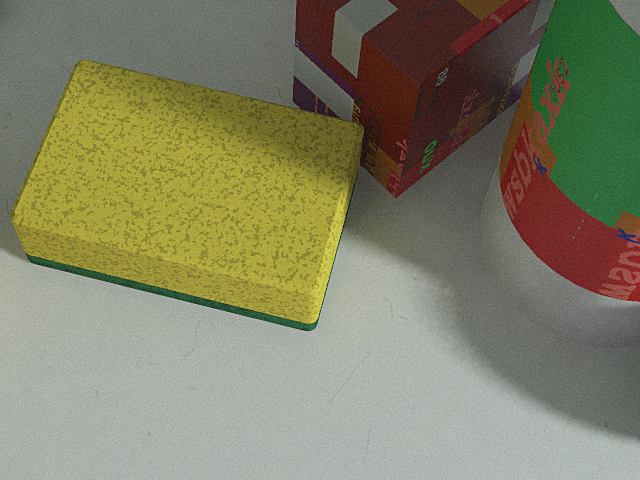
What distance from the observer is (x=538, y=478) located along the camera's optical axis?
1.213 ft

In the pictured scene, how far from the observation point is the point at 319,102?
41.6cm

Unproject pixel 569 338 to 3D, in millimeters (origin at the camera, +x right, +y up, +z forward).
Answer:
(88, -35, 391)

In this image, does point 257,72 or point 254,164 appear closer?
point 254,164

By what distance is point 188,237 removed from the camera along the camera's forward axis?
368 millimetres

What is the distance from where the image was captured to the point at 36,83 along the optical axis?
434 mm

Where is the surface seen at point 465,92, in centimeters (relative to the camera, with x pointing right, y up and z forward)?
(5.1, 5.2, 38.7)

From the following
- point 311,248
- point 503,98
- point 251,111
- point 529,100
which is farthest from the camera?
point 503,98

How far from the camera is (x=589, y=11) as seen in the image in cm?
27.7

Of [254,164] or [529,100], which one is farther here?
[254,164]

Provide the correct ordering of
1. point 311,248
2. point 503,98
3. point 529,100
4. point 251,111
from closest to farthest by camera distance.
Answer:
point 529,100, point 311,248, point 251,111, point 503,98

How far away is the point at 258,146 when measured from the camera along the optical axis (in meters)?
0.39

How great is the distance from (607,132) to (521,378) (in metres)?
0.12

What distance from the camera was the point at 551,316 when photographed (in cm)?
38.4

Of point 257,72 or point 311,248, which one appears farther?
point 257,72

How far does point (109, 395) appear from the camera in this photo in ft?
1.24

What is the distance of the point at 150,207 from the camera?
0.37m

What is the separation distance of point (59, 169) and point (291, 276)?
3.49 inches

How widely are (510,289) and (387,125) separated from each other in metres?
0.07

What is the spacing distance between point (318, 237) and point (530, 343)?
87mm

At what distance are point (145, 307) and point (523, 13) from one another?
16.6 cm

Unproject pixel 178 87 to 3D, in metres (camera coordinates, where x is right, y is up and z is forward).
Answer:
(-0.051, 0.055, 0.395)

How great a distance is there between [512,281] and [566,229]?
0.05m
